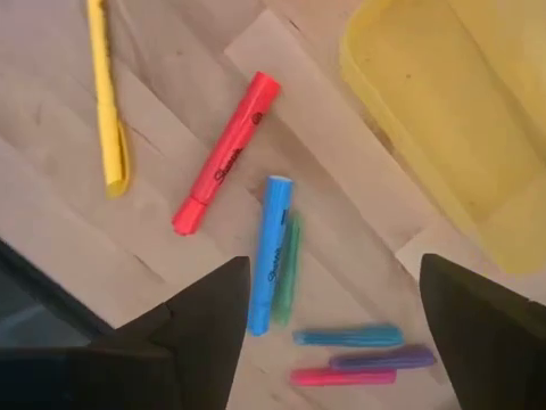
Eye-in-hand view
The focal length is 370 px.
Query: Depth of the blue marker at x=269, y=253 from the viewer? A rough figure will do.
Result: 262 millimeters.
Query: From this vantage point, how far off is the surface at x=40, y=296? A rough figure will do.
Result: 284 millimeters.
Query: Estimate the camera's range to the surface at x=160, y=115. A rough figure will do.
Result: 255 millimeters.
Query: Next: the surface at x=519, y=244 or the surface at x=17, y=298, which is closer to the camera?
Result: The surface at x=519, y=244.
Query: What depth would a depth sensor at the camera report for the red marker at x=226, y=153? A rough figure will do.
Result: 244 millimeters.
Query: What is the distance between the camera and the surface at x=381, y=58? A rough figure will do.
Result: 245 millimeters.
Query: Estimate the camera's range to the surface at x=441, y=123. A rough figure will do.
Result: 256 millimeters.
